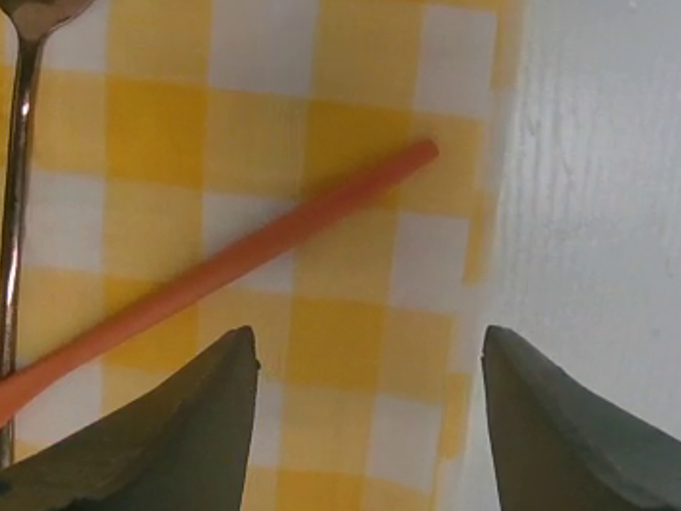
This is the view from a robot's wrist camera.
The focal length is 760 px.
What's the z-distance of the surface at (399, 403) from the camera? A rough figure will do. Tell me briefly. I'd say 209 mm.
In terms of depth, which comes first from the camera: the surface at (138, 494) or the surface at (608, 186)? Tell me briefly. The surface at (138, 494), I think.
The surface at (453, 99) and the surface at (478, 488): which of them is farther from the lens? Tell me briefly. My answer is the surface at (478, 488).
